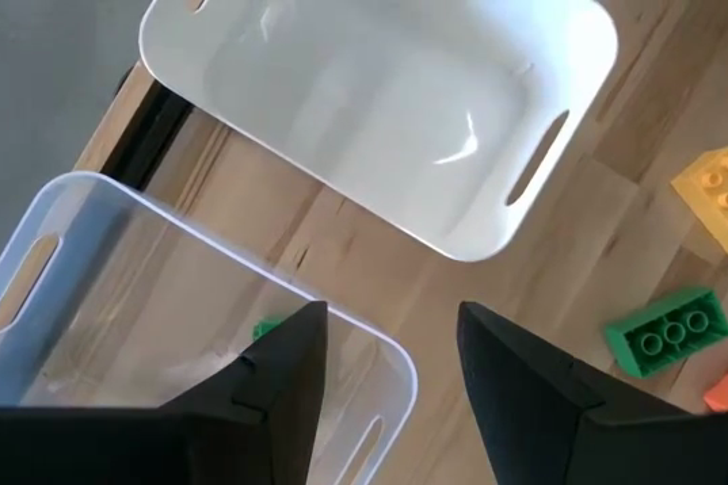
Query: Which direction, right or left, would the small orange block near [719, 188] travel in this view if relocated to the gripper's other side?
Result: left
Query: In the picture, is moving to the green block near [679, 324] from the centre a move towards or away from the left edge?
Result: away from
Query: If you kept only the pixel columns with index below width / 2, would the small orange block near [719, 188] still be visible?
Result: no
